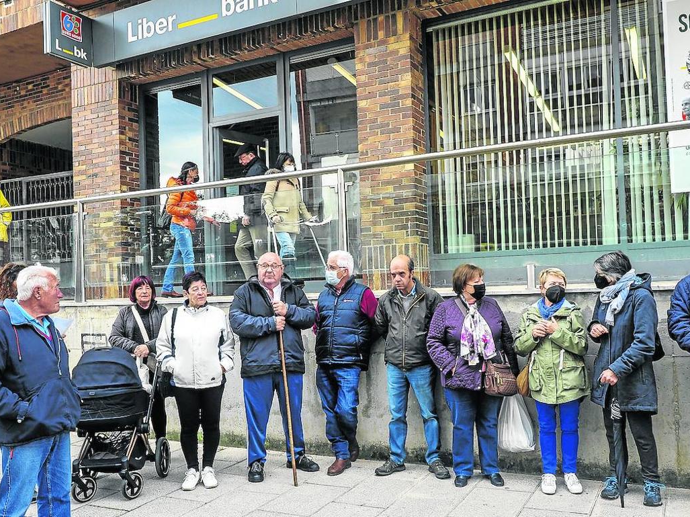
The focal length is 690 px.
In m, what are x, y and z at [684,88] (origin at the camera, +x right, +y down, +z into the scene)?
(3.69, -1.85, 7.66)

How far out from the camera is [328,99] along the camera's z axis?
9693 millimetres

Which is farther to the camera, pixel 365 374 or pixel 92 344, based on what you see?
pixel 92 344

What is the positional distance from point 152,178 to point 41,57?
3.03 m

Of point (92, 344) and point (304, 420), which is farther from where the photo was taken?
point (92, 344)

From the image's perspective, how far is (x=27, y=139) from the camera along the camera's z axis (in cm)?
1385

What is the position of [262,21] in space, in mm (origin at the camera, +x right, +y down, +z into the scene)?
(-1071, -3076, 8912)

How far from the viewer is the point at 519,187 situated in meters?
6.21

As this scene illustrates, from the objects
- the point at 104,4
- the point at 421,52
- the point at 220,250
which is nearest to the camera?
the point at 220,250

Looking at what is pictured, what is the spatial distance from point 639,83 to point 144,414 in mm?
6341

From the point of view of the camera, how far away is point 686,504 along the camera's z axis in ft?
16.8

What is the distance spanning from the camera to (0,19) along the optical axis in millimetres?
10691

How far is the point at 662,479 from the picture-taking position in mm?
5620

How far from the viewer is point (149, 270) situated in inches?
315

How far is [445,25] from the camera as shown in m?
8.82

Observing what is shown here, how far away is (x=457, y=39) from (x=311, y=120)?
2.28m

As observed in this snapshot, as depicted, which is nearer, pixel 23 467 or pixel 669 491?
pixel 23 467

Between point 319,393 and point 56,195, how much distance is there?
833 centimetres

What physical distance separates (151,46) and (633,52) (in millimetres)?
6294

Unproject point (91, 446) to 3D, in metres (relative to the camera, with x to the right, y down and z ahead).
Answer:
(-2.14, 1.59, 5.77)

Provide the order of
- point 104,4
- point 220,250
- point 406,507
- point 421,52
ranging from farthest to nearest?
1. point 104,4
2. point 421,52
3. point 220,250
4. point 406,507

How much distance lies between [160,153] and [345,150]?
11.0 feet

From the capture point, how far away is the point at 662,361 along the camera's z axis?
5.59 meters
